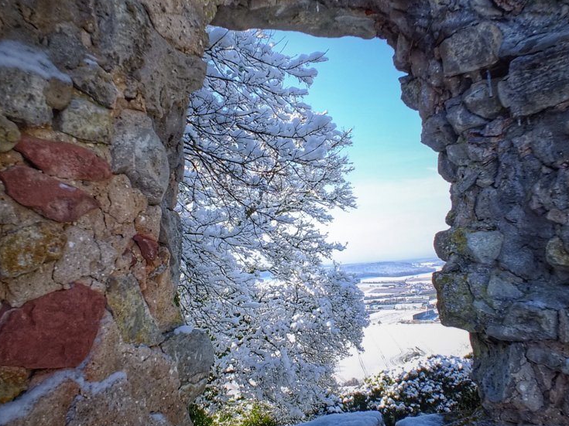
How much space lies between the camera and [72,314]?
116 cm

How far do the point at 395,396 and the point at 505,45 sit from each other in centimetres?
601

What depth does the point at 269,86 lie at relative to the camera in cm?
319

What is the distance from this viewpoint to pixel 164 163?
4.82 feet

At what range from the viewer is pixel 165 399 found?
1.35 meters

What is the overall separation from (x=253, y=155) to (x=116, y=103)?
1688 millimetres

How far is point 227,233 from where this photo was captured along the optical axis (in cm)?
349

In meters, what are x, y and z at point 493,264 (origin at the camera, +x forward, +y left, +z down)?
(1.90, -1.18, 0.29)

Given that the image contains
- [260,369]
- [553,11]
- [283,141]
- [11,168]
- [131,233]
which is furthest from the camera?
[260,369]

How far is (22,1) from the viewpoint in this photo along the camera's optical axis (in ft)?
3.78

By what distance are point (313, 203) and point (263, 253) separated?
2.76 feet

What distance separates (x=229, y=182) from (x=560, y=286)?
8.82 ft

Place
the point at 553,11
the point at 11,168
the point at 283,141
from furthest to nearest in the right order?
the point at 283,141 > the point at 553,11 > the point at 11,168

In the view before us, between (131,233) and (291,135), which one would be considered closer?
(131,233)

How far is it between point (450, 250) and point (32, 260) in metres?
2.02

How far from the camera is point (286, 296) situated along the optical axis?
19.0ft

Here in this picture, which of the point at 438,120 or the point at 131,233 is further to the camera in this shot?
the point at 438,120

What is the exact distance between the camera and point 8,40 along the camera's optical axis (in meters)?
1.12

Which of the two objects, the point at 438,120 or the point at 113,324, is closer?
the point at 113,324

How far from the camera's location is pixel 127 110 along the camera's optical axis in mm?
1398

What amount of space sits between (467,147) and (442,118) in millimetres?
240

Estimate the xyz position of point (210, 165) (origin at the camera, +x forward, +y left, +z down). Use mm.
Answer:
(3081, 668, -433)

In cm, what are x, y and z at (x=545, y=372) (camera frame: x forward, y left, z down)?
(168, -131, 80)
